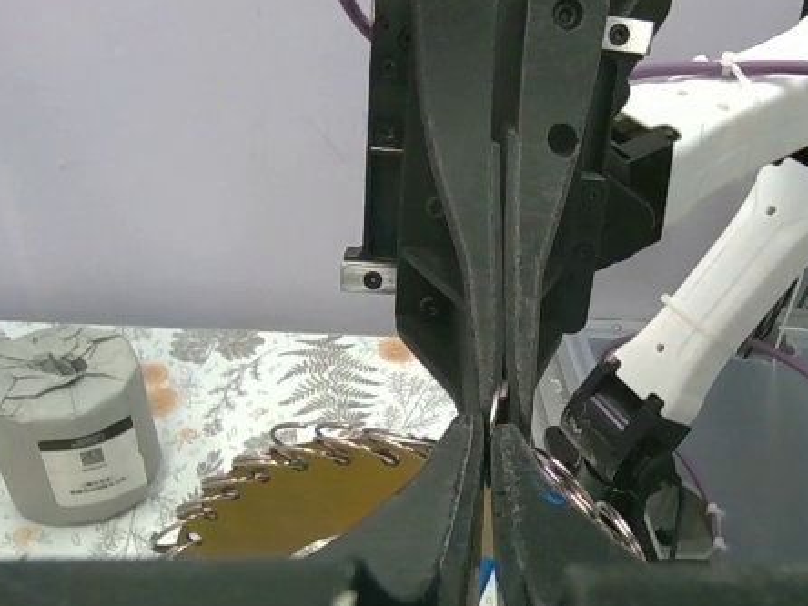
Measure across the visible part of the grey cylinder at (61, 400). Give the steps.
Actual size ≈ 14.9 cm
Edges: (40, 330), (98, 520)
Size in the image = √((98 − 40)² + (520 − 330)²) = 199 px
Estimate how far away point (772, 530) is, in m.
0.64
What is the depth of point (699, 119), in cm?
35.8
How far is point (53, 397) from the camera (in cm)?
48.6
